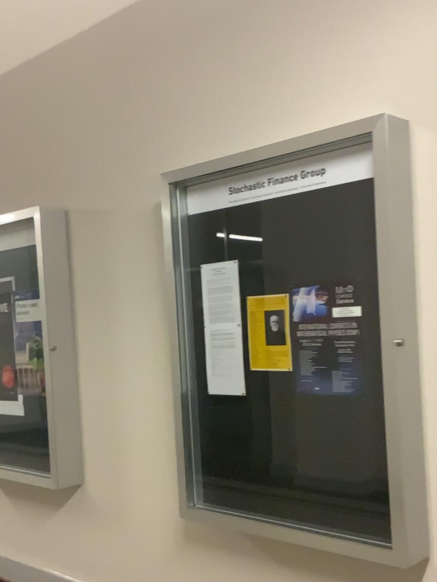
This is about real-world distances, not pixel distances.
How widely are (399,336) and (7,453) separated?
109 inches

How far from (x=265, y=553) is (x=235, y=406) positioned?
0.62 meters

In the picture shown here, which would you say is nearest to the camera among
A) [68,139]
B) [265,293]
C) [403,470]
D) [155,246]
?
[403,470]

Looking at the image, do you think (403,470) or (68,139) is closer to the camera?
(403,470)

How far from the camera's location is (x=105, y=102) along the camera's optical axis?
11.8 feet

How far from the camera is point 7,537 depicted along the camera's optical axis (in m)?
4.22

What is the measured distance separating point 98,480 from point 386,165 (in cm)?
223

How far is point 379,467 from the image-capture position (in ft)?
7.99

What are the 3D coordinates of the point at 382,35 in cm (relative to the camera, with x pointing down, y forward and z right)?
(-87, 250, 56)

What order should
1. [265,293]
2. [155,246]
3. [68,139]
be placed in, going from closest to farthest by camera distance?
[265,293] → [155,246] → [68,139]

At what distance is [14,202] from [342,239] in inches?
90.3

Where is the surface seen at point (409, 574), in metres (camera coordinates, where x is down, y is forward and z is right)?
(0.98, 2.43, 0.67)

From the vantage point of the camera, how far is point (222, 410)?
2.95 metres

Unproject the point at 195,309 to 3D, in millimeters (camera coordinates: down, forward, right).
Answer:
(81, 3043, -98)

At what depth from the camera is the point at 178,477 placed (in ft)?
10.3

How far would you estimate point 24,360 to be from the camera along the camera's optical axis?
4024 millimetres

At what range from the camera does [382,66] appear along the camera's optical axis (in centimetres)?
250

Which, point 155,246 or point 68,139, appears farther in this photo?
point 68,139

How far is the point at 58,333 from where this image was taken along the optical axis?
3672mm

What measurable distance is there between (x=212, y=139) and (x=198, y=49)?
40cm

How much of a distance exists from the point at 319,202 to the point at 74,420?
1.88 meters

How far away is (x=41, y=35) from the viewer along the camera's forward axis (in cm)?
396

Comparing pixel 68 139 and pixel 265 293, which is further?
pixel 68 139
